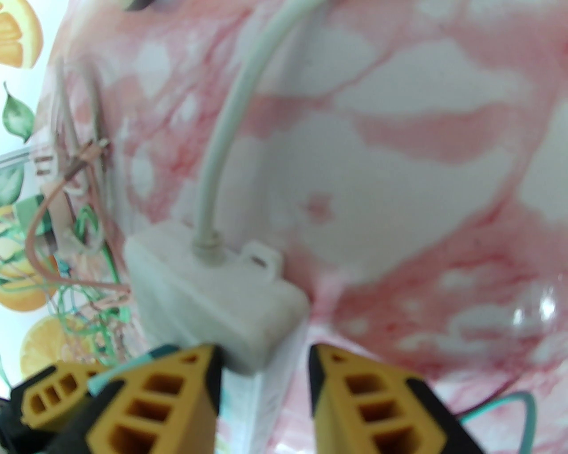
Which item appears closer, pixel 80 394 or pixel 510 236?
pixel 510 236

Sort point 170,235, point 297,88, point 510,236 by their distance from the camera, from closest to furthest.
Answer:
point 510,236 → point 297,88 → point 170,235

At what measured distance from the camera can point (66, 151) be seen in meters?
0.25

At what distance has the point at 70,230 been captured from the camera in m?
0.28

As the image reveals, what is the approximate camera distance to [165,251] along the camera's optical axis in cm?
10.8

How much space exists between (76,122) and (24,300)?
2.055 feet

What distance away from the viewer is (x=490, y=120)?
0.162ft

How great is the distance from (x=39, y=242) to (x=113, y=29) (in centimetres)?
26.3

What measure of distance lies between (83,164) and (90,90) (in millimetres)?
54

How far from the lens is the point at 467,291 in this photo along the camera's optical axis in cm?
6.4

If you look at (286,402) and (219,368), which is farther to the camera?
(286,402)

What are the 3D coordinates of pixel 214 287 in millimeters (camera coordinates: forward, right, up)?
(94, -17, -24)

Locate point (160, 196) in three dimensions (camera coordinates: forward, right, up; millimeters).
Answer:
(141, -52, 10)

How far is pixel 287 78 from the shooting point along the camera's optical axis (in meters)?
0.08

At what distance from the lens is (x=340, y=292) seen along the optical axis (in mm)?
92

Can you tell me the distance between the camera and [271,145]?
9.1cm

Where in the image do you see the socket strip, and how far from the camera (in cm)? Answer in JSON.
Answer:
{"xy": [213, 291], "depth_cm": 9.3}

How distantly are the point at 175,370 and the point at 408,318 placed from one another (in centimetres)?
6.9
